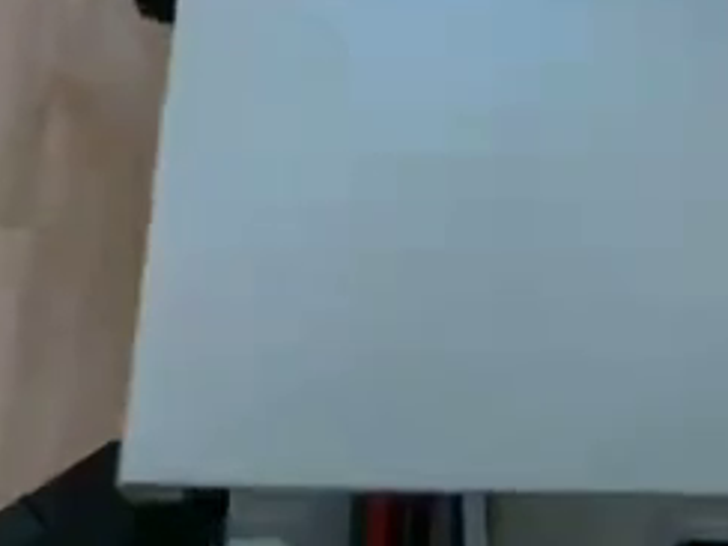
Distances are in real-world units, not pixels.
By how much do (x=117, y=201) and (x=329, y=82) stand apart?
56 millimetres

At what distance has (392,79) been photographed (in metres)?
0.080

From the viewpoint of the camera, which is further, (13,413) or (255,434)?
(13,413)

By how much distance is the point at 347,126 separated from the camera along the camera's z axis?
0.256 feet

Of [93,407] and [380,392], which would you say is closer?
[380,392]

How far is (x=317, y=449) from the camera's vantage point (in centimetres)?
6.7

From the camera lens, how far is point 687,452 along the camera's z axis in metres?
0.068

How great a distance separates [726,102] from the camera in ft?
0.263

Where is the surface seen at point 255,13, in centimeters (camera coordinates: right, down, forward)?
(-0.9, -2.2, 8.3)

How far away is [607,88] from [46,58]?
0.085m

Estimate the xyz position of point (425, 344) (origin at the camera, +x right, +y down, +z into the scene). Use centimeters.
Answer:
(0.4, 0.5, 7.0)

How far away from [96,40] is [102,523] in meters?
0.086

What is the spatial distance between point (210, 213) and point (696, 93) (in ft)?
0.135

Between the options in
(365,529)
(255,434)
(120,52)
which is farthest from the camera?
(120,52)

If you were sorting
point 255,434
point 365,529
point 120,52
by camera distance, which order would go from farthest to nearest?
point 120,52 → point 365,529 → point 255,434

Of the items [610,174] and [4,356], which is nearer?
[610,174]

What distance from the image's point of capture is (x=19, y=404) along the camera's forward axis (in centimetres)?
11.6

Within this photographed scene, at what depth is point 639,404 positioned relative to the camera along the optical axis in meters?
0.069

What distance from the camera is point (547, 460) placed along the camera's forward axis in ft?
0.221

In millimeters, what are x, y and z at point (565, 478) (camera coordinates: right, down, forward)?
(14, 14, 67)

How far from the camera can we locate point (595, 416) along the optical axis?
69mm

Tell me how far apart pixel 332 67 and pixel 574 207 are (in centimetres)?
2.3
